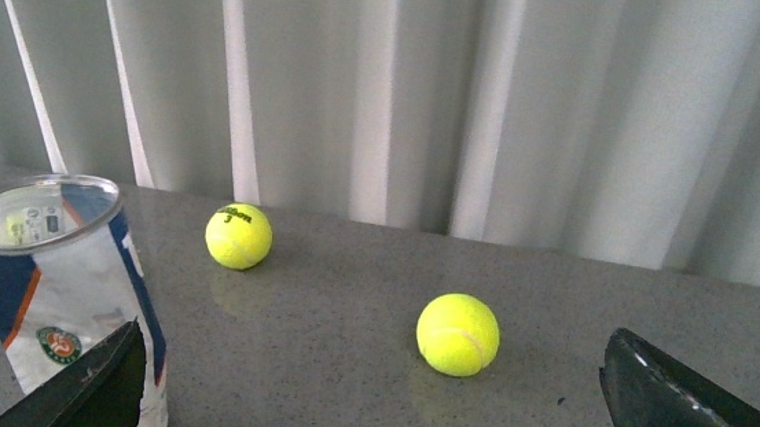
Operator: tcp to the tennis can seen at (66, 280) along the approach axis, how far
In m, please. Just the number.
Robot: 0.139
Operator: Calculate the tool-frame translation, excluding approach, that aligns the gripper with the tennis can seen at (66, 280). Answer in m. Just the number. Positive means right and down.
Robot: [-0.133, 0.090]
